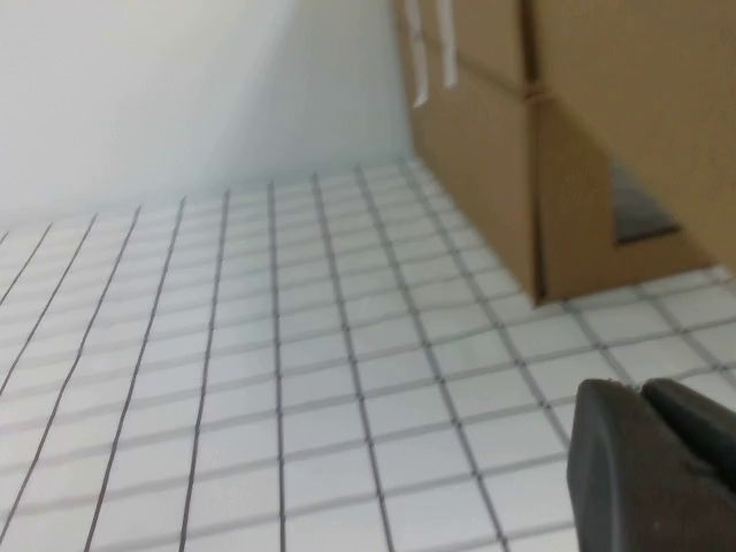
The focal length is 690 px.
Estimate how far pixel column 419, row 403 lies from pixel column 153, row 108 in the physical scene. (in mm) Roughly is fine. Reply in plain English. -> Between pixel column 153, row 108 and pixel column 419, row 403, the distance is 434 mm.
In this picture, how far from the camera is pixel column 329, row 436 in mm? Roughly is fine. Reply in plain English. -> In this image, the depth of pixel column 329, row 436 is roughly 371 mm.
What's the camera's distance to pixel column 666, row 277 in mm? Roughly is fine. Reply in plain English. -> In camera coordinates, pixel column 666, row 277 has a depth of 454 mm.
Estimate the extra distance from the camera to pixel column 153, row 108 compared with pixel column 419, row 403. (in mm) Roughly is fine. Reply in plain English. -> Pixel column 153, row 108 sits deeper in the scene than pixel column 419, row 403, by 285 mm.
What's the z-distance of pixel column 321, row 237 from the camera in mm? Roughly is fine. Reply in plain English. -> Seen from the camera, pixel column 321, row 237 lies at a depth of 590 mm.
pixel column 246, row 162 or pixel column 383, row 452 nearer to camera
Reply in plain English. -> When pixel column 246, row 162 and pixel column 383, row 452 are compared by distance to the camera, the closer is pixel column 383, row 452.
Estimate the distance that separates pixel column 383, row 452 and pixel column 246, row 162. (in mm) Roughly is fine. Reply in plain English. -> The distance separating pixel column 383, row 452 and pixel column 246, row 162 is roughly 428 mm.
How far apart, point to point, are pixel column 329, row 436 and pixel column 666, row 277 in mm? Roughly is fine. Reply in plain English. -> The Euclidean distance from pixel column 329, row 436 to pixel column 666, row 277 measures 245 mm.
